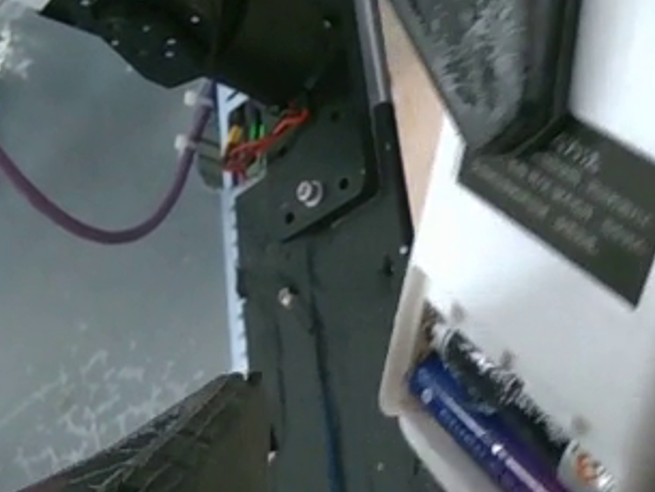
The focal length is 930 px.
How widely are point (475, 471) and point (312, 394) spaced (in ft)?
1.053

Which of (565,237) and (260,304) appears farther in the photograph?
(260,304)

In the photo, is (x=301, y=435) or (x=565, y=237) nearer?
(x=565, y=237)

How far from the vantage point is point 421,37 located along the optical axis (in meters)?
0.118

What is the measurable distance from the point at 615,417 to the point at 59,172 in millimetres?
655

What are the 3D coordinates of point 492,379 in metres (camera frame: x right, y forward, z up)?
(0.023, 0.129, -0.019)

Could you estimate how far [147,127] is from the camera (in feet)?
2.082

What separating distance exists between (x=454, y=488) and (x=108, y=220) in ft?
1.758

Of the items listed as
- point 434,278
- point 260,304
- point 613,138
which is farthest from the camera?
point 260,304

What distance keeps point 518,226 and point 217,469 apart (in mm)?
50

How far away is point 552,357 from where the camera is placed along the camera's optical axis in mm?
115

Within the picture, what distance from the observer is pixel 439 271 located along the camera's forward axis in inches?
5.32

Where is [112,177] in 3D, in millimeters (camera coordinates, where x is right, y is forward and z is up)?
(-139, 653, 45)

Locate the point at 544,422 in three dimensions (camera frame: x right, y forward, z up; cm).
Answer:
(2.9, 12.2, -2.4)

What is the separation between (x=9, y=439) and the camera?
674 millimetres

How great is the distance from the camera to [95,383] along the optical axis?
0.606 metres

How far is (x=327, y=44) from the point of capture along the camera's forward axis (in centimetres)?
48.5

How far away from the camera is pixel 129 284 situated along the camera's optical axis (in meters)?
0.603

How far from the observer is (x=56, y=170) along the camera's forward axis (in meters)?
0.720

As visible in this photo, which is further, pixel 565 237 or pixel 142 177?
pixel 142 177

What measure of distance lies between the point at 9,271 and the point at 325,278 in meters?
0.362

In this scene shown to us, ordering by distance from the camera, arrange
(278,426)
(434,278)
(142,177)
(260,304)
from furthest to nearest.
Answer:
(142,177) → (260,304) → (278,426) → (434,278)

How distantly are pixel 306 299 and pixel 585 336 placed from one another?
1.181 ft
